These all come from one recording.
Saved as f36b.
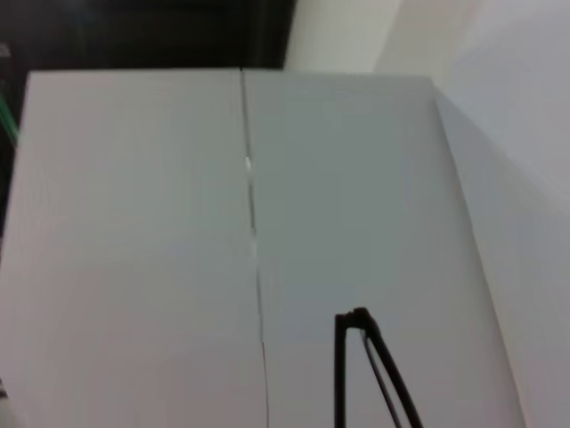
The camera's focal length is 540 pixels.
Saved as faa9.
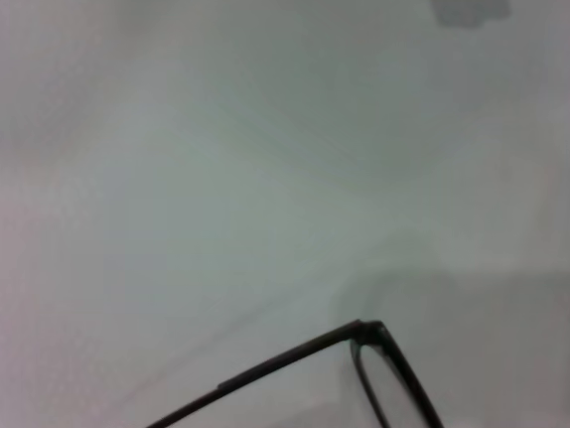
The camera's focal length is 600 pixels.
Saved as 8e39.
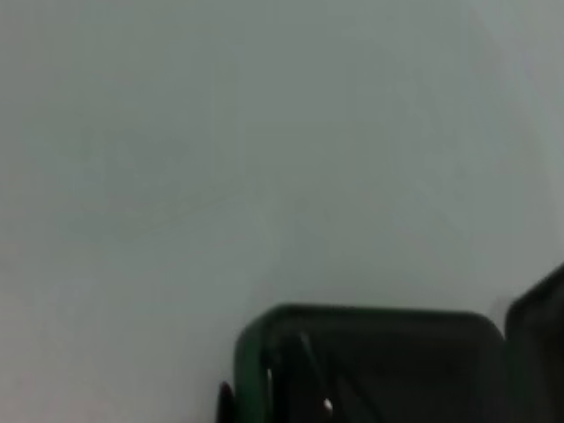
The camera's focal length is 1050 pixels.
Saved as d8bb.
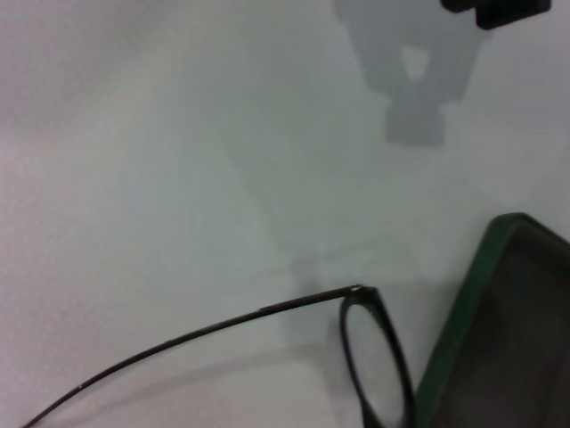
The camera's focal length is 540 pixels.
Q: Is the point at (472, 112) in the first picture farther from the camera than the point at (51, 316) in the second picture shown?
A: yep
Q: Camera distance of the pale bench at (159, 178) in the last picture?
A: 21.6 centimetres
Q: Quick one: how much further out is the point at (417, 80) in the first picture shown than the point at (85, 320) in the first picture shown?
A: 35.3 centimetres
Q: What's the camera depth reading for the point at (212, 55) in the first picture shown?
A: 314.1 centimetres
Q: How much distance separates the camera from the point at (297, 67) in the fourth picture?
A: 23.9 centimetres
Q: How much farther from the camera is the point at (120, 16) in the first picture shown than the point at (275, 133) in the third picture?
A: 268.2 centimetres
